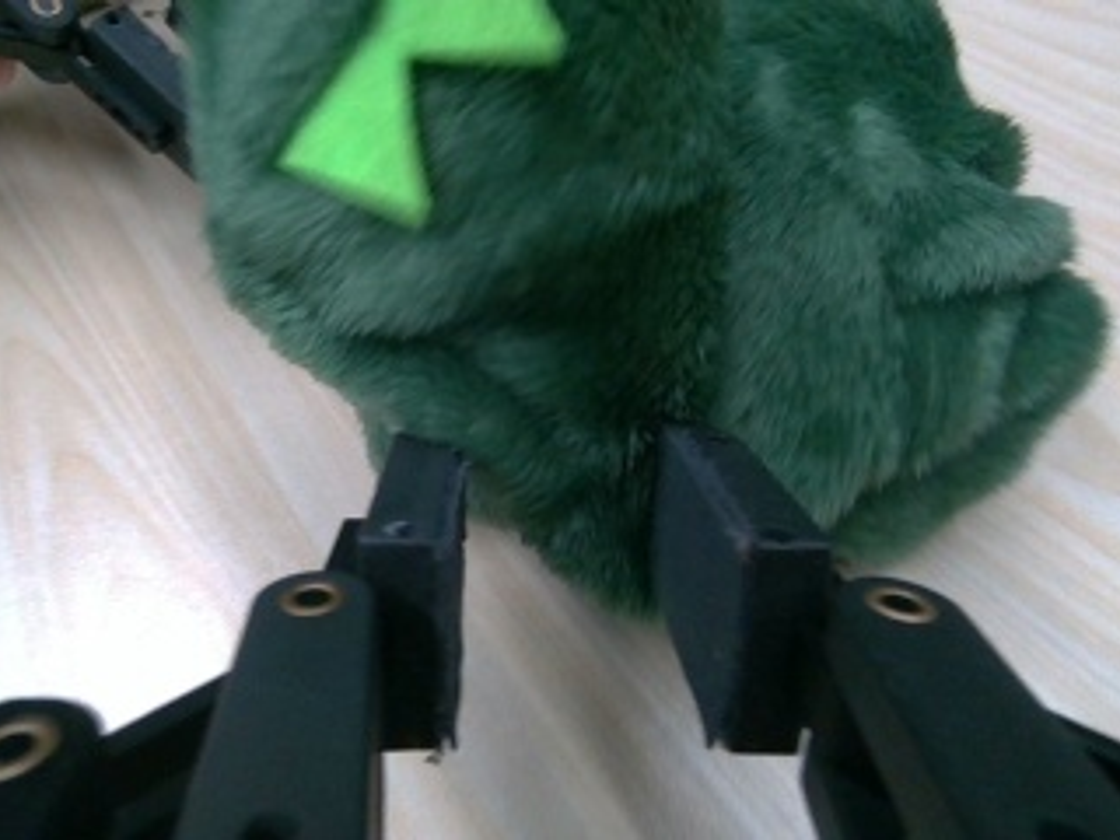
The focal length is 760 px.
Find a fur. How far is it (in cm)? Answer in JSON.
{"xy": [656, 264], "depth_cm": 10.5}
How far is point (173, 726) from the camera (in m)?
0.065
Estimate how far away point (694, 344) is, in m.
0.089
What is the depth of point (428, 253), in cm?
10.4
